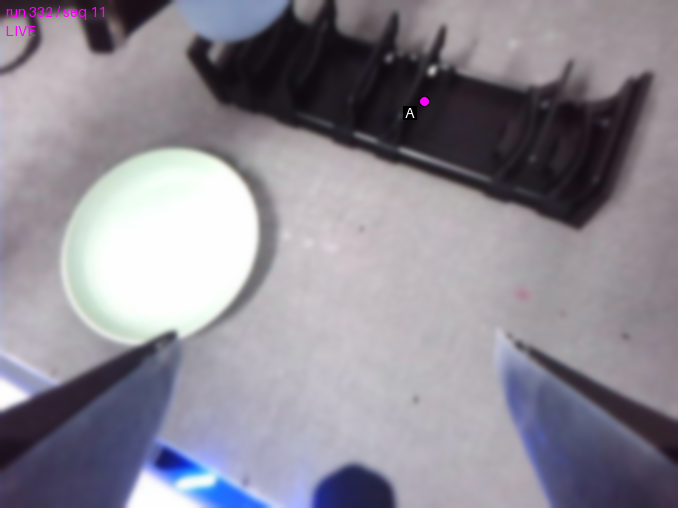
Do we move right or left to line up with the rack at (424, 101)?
right
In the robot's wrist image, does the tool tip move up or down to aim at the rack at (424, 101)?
up
